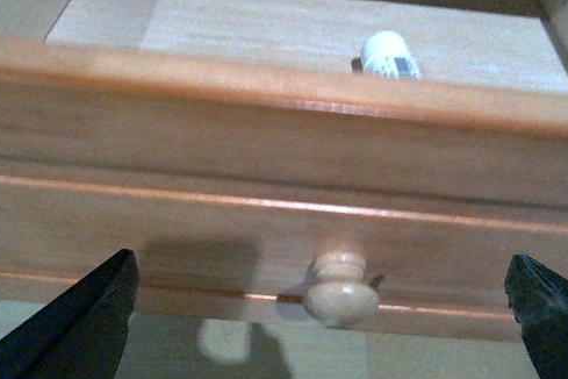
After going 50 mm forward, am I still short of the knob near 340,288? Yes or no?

No

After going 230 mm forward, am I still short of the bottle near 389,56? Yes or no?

No

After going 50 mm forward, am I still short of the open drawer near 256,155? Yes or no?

No

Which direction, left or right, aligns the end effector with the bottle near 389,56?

Right

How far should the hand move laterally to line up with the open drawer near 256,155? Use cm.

Left 1.5 cm

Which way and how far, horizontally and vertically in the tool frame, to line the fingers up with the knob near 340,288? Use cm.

Right 1.1 cm, down 3.5 cm

